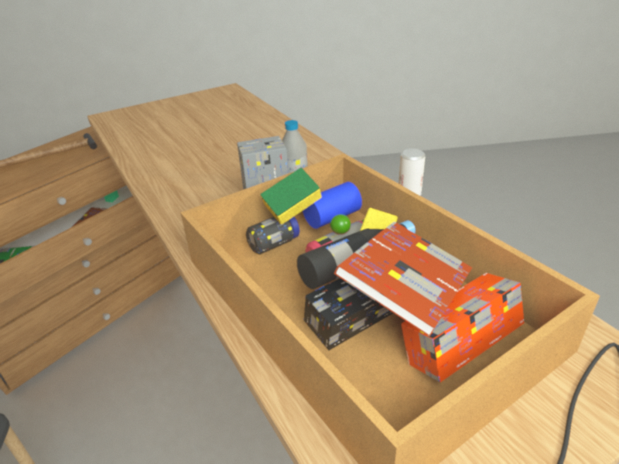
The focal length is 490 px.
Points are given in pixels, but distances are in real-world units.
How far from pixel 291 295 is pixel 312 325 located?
110 mm

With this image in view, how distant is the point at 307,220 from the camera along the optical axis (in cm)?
105.2

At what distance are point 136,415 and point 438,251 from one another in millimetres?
1347

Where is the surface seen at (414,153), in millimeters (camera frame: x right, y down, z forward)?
(230, -172, 1079)

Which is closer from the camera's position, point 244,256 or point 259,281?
point 259,281

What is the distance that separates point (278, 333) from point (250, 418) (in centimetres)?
108.8

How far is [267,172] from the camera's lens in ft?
3.419

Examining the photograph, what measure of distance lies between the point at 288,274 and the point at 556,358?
481 mm

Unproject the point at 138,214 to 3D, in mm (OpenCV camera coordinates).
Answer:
(-659, -67, 1889)

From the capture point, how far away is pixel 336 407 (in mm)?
640

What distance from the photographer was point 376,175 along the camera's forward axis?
40.73 inches

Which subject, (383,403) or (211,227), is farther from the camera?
(211,227)

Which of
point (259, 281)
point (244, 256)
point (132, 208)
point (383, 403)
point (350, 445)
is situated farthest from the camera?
point (132, 208)

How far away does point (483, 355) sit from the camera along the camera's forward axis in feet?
2.562

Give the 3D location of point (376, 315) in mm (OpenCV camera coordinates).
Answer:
(113, 142, 829)

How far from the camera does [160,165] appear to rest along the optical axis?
1373 mm

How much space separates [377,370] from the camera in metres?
0.765

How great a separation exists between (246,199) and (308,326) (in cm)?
30.7

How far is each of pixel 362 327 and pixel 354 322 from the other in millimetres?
37

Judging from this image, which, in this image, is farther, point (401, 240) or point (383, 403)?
point (401, 240)

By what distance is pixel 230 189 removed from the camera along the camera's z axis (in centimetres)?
124.8

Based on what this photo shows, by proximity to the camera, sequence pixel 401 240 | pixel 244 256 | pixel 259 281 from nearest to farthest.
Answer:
pixel 401 240 → pixel 259 281 → pixel 244 256

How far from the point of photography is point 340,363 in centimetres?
77.8
